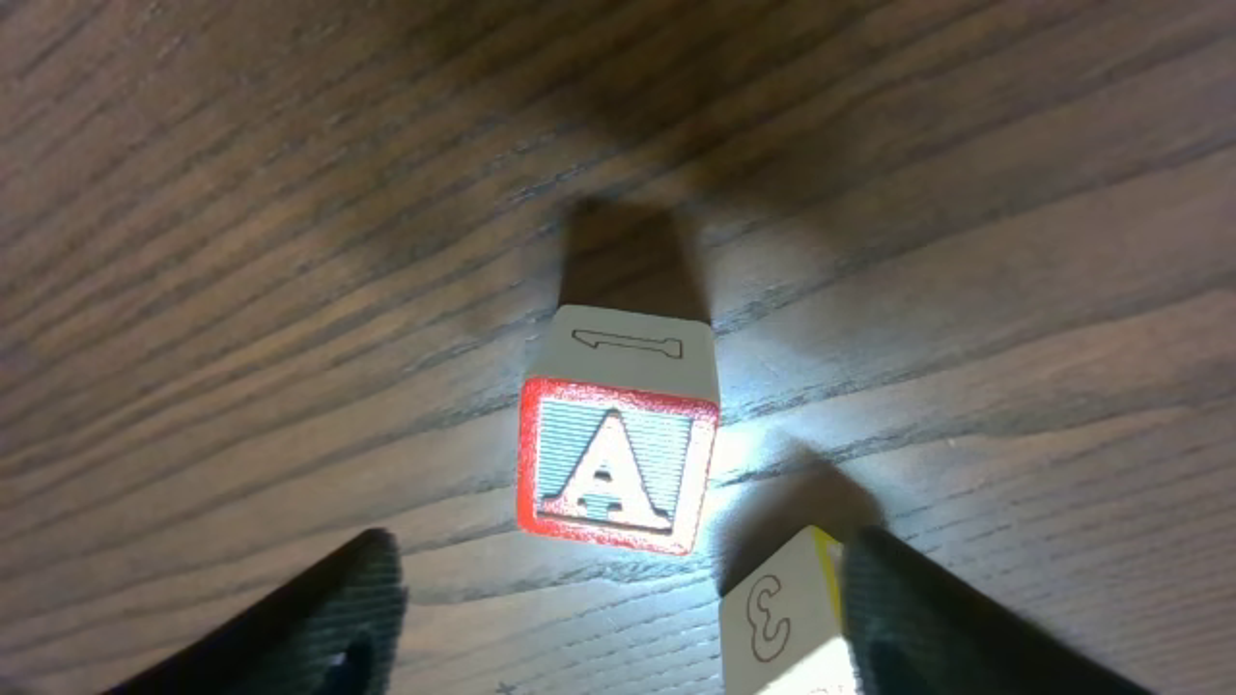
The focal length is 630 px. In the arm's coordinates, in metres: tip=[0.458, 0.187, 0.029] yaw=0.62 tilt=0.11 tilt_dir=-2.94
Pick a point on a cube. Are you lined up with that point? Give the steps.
Cube: at (620, 402)
Spot straight below the gripper: (615, 545)
Offset right in the picture ≈ 0.001 m
Offset up in the picture ≈ 0.026 m
Picture right, in the arm's axes = (cos(yaw), sin(yaw)) = (cos(0.62), sin(0.62)) = (0.814, 0.581)
Picture up, in the arm's axes = (-sin(yaw), cos(yaw)) = (-0.581, 0.814)
Move = offset right × picture right + offset up × picture up = 0.001 × (0.814, 0.581) + 0.026 × (-0.581, 0.814) = (-0.014, 0.022) m
Target = tip + move = (0.458, 0.187) + (-0.014, 0.022) = (0.444, 0.209) m
Distance to move = √((-0.014)² + 0.022²) = 0.026 m
Lined up (within 0.02 m)? 0.026 ≥ 0.02, so no
